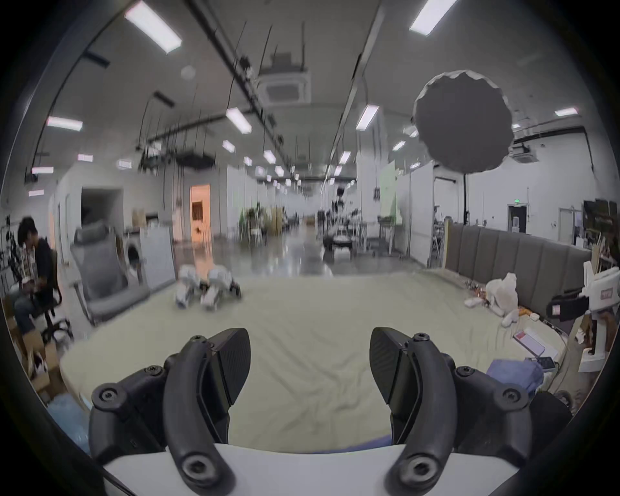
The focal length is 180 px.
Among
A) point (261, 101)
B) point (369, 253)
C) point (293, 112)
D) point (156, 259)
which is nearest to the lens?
point (156, 259)

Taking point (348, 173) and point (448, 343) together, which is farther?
point (348, 173)

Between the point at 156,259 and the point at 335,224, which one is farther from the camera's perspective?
the point at 335,224

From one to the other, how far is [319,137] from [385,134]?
335.4 cm

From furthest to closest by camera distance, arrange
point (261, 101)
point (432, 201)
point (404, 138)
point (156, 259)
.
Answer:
point (404, 138)
point (261, 101)
point (432, 201)
point (156, 259)

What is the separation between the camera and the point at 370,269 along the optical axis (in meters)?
2.979

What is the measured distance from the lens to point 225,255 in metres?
4.411

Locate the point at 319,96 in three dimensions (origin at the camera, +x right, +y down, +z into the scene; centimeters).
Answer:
(32.3, -527.6, 492.0)

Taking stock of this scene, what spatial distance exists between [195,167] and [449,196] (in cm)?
1282.8

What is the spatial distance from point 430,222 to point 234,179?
7.364 meters

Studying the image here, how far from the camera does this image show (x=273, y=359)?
1.523 ft

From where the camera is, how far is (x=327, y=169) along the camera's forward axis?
7882mm

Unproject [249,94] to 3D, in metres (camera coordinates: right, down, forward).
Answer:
(-1.374, -3.478, 3.031)

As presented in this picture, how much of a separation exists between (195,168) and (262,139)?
322.3cm

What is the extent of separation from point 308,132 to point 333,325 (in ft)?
29.408

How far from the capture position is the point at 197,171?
21.370 ft

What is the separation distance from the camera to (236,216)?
7282 millimetres

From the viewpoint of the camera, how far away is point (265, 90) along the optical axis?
97.13 inches

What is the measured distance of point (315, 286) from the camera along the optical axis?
3.365 feet

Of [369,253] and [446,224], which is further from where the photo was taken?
[369,253]

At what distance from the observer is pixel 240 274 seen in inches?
113.00

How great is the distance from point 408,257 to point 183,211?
27.874 feet

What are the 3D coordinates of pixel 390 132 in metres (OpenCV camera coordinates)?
(3.467, -5.038, 6.419)
